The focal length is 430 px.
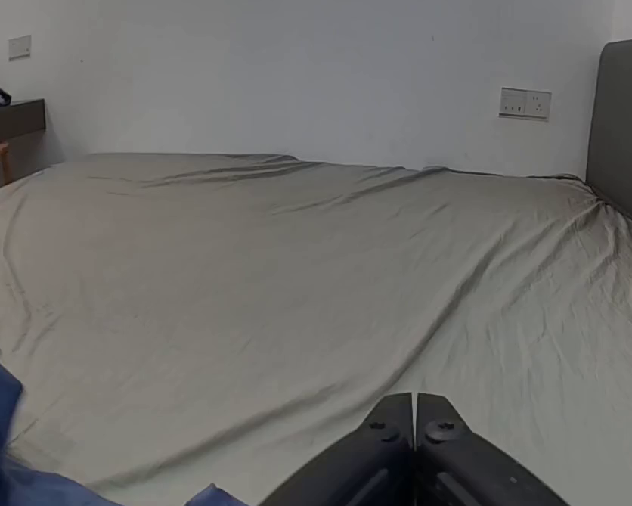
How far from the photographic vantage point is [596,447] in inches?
13.46

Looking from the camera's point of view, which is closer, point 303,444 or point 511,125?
point 303,444

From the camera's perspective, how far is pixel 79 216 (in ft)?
3.274

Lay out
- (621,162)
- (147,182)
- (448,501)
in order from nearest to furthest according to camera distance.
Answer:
(448,501), (621,162), (147,182)

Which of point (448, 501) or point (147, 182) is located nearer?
point (448, 501)

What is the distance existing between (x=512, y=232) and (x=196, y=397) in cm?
72.0

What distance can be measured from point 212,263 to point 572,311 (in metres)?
0.612

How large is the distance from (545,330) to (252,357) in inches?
15.62

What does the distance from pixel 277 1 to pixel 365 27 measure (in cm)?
32.4

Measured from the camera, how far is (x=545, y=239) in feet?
2.696

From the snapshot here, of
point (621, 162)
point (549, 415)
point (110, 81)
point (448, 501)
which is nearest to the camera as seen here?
point (448, 501)

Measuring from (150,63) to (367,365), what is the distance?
149.2 cm

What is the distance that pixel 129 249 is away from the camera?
82.4 cm

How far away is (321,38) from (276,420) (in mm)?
1264

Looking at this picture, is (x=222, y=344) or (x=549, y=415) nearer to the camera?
(x=549, y=415)

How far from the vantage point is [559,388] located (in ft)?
1.409

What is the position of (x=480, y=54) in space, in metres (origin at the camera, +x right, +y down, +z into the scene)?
(0.517, -0.651, 1.227)

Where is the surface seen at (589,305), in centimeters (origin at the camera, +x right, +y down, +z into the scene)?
(42.4, 9.4, 57.9)

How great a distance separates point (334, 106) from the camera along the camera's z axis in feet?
4.641

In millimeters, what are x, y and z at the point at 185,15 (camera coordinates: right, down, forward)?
(-525, -843, 1403)

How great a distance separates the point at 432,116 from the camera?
1.350 meters

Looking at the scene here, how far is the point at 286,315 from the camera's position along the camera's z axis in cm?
61.5

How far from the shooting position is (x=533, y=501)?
59mm
